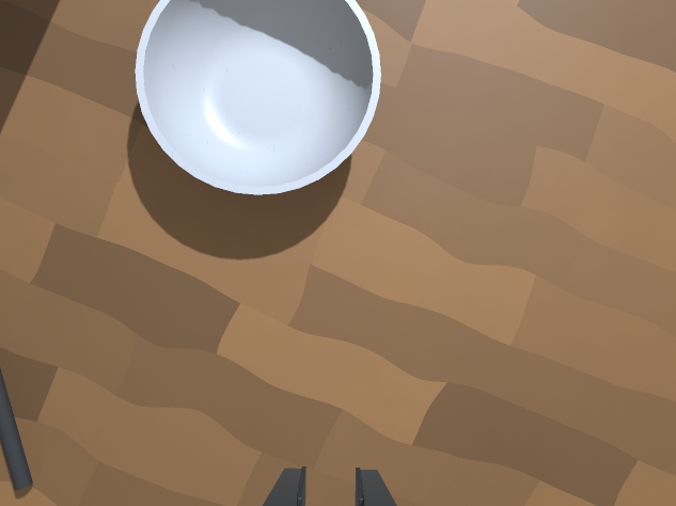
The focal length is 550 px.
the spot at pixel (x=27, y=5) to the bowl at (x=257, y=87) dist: 104 millimeters
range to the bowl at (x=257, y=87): 231 millimeters
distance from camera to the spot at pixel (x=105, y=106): 232 millimeters
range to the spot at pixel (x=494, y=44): 239 millimeters
